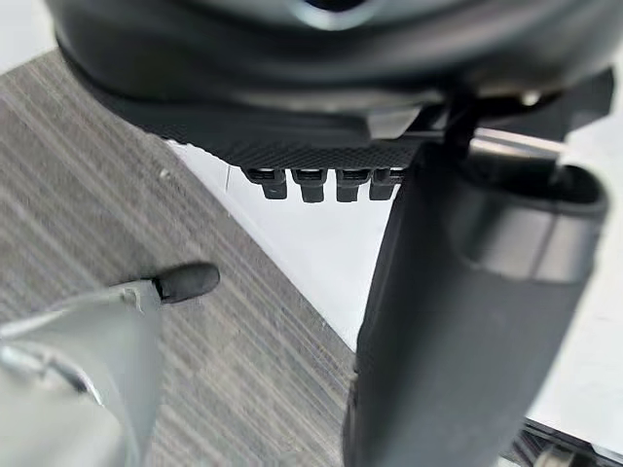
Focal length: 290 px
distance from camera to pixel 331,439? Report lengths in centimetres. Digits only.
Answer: 64.8
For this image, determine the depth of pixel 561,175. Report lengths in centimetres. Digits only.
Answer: 4.3
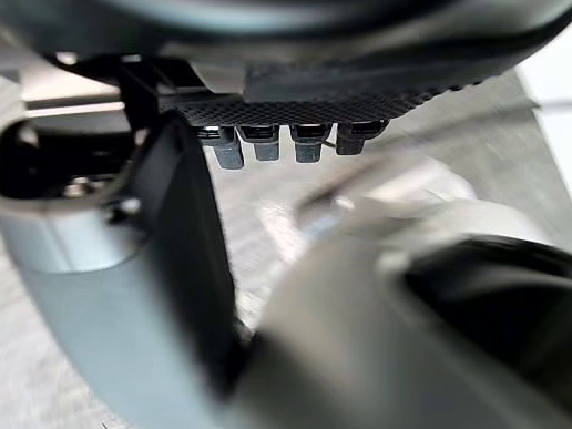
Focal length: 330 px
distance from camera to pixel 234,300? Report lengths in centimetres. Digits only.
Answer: 6.8
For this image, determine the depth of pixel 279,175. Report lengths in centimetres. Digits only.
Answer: 60.2
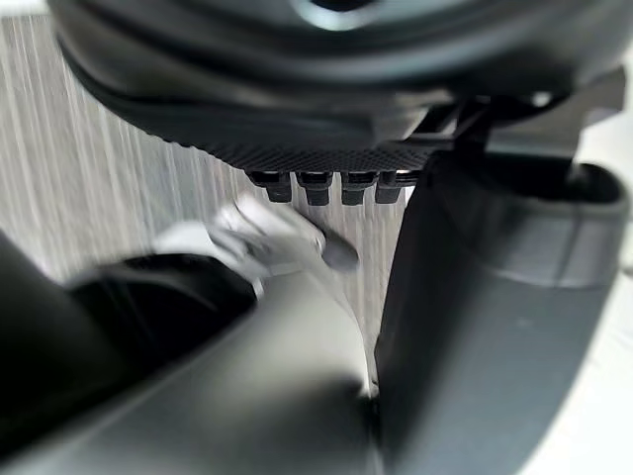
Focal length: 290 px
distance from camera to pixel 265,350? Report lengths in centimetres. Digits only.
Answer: 7.5
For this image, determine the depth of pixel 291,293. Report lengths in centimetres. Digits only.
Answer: 12.6
